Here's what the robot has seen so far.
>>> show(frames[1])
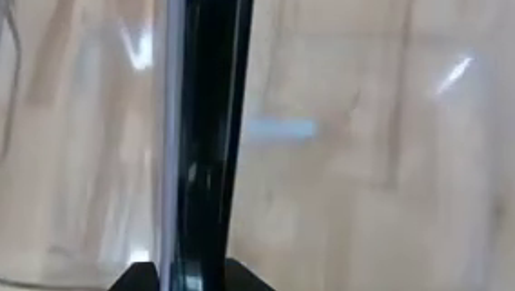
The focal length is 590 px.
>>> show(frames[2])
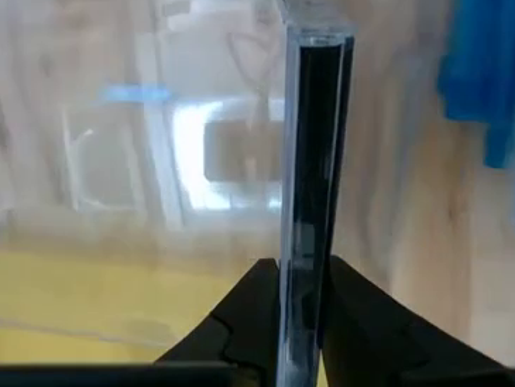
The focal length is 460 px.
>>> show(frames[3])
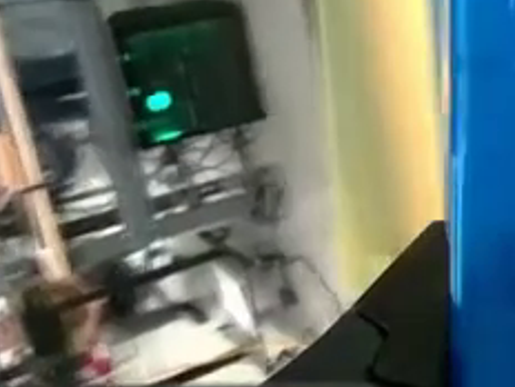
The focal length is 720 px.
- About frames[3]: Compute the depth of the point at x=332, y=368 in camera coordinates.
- It's roughly 6.4 cm from the lens.
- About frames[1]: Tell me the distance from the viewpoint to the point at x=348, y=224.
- Around 32.7 cm.
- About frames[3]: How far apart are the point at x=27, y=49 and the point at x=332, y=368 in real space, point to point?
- Estimated: 294.6 cm.
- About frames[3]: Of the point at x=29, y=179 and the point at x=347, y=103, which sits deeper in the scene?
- The point at x=29, y=179, I'd say.
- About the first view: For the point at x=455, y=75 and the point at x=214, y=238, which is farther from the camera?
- The more distant is the point at x=455, y=75.
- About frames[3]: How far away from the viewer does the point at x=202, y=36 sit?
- Maybe 271.6 cm.
